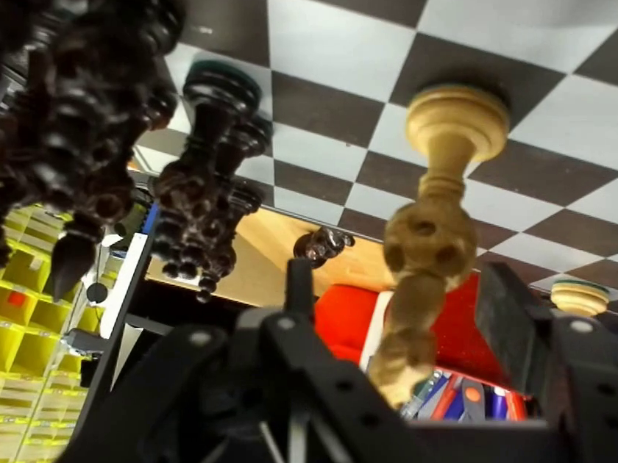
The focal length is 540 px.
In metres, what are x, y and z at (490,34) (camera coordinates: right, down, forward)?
(0.043, -0.047, 0.129)

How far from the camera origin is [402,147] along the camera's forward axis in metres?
0.198

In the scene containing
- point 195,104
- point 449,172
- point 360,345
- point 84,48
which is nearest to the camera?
point 84,48

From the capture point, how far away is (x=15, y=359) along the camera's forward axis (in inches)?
100.63

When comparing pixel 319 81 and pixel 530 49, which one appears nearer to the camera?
pixel 530 49

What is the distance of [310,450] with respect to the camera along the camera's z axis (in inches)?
3.92

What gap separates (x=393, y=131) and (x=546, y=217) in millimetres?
80

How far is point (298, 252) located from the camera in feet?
1.396

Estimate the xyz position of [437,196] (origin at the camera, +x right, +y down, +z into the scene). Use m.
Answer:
(0.035, -0.010, 0.150)

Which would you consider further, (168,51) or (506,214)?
(506,214)

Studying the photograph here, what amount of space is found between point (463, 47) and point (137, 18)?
0.079 m

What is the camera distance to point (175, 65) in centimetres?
18.7

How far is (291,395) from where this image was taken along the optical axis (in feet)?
0.345

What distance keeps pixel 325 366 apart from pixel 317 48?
0.095 meters

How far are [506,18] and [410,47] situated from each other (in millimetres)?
26

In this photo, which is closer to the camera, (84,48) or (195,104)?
(84,48)

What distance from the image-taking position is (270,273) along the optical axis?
1.964ft

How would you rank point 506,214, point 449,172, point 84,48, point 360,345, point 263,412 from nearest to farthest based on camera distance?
point 84,48 → point 263,412 → point 449,172 → point 506,214 → point 360,345

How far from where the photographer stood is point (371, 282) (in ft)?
1.808

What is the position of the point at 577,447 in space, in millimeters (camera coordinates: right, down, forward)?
(39, 31, 78)

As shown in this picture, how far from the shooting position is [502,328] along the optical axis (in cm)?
14.6

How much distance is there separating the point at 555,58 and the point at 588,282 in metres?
0.190

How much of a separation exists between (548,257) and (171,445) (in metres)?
0.227
